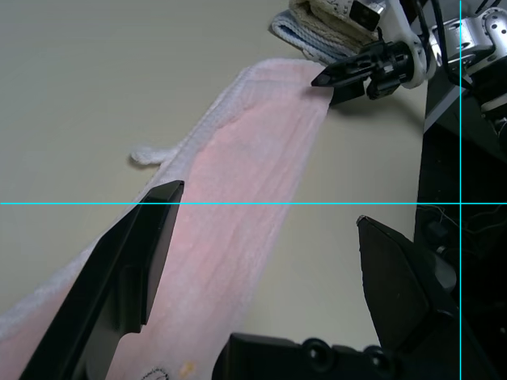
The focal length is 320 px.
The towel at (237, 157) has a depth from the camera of 0.284 meters.
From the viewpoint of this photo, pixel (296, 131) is 0.322 meters away.
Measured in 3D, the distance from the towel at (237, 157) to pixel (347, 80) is 0.152 meters.
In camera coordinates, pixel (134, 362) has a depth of 0.182 meters.
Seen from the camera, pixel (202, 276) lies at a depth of 0.216 meters.
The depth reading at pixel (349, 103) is 0.387 meters.
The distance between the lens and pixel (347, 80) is 0.337 meters.
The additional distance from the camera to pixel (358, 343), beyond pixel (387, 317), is 0.121 meters.
